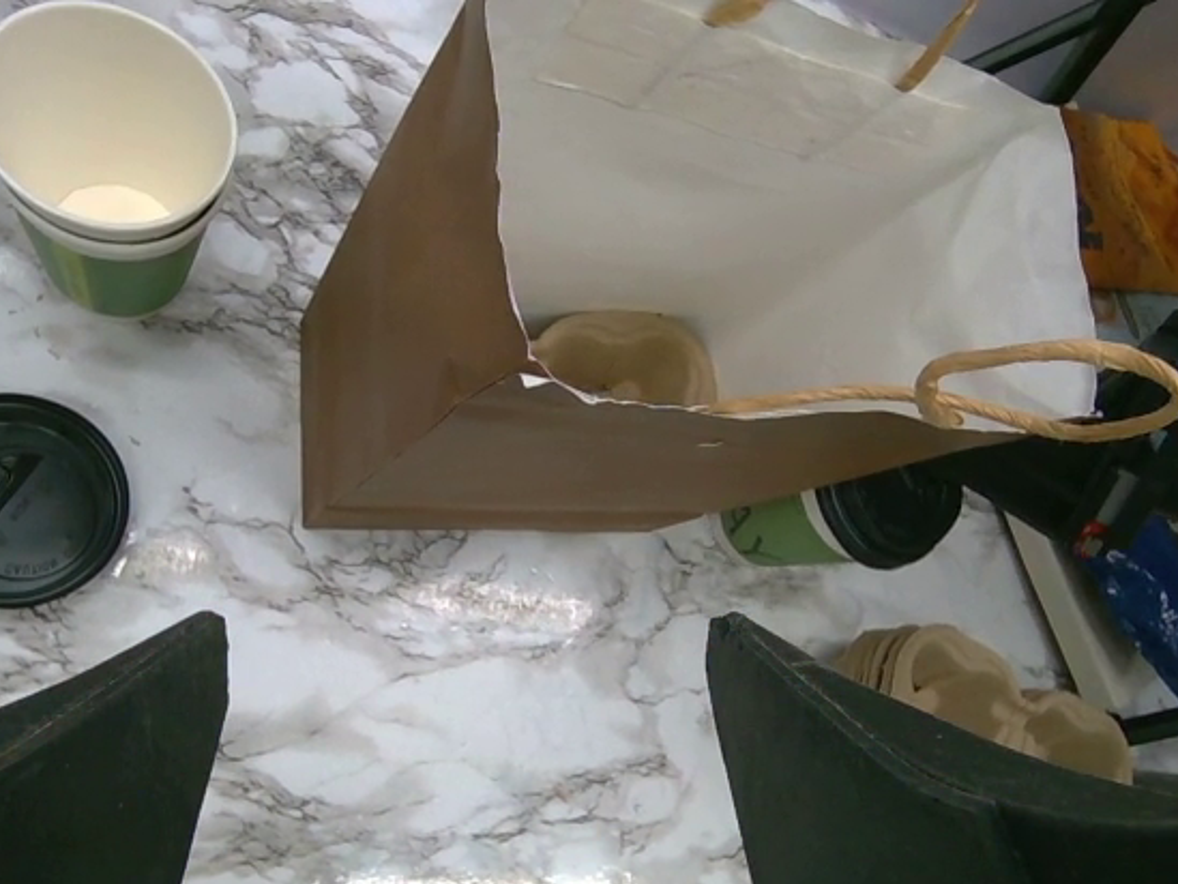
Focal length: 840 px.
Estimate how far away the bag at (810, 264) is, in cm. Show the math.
Physical span ≈ 27.4 cm
Endpoints: (331, 264), (1078, 264)
Span in pixels = 1078 - 331 = 747 px
Depth = focal length * physical span / span in pixels = 840 * 27.4 / 747 = 30.8 cm
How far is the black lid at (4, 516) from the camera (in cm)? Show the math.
Physical span ≈ 9.1 cm
Endpoints: (4, 395), (4, 606)
Span in pixels = 606 - 395 = 211 px
Depth = focal length * physical span / span in pixels = 840 * 9.1 / 211 = 36.2 cm
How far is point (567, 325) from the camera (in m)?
0.441
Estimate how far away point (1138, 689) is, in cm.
62.6
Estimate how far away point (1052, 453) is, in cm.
39.4
